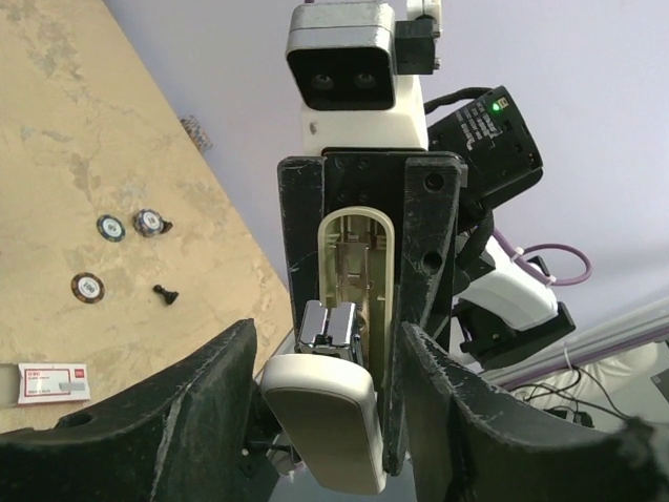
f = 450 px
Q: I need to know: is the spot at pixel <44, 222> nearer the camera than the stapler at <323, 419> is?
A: No.
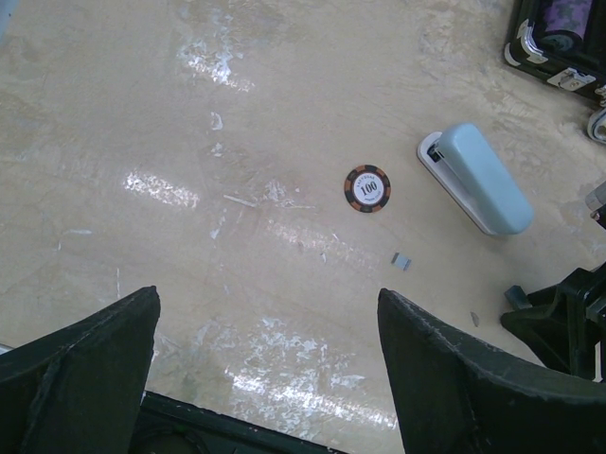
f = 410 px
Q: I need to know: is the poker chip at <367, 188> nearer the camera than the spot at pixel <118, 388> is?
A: No.
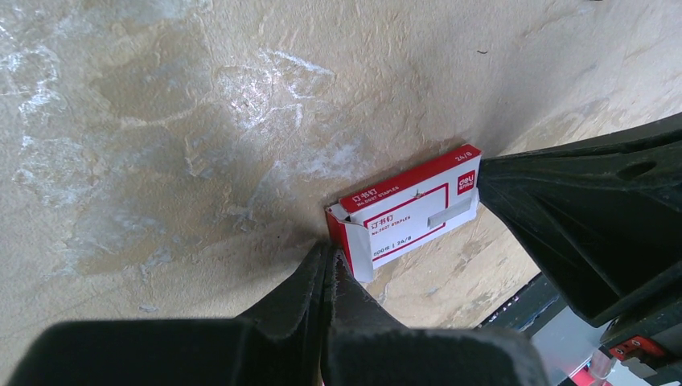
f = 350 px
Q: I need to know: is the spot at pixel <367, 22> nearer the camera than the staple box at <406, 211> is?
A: Yes.
